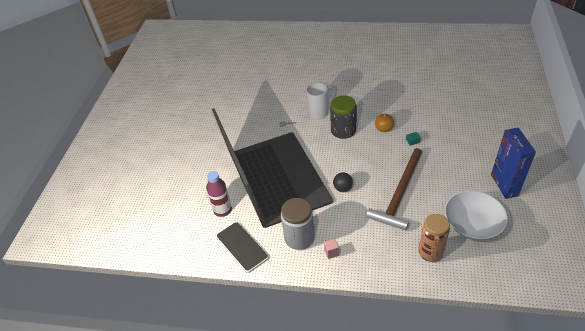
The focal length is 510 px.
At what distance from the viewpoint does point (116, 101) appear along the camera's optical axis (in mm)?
1838

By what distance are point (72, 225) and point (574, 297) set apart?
132.6 centimetres

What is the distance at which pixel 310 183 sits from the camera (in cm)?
149.7

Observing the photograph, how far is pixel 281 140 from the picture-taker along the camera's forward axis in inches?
63.97

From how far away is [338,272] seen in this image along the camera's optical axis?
1305 millimetres

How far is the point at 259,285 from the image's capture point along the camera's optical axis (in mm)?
1316

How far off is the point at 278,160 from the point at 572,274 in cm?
84.0

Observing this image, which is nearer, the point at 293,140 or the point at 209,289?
the point at 293,140

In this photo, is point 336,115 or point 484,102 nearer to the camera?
point 336,115

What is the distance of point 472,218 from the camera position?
4.524 feet

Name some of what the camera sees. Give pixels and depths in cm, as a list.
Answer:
- jar (297, 223): 127.3 cm
- bowl (476, 214): 138.7 cm
- box (512, 163): 134.0 cm
- phone (242, 247): 136.9 cm

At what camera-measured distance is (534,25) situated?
190.8cm

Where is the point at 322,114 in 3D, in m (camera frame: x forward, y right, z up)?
(1.678, 0.098, 0.168)

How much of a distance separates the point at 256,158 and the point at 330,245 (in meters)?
0.404

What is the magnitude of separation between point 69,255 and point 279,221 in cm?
57.9

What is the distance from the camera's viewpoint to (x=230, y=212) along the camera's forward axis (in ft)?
4.786

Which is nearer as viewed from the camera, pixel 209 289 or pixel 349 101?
pixel 349 101

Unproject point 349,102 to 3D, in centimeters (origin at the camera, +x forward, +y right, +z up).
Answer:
(156.0, 17.3, 19.1)
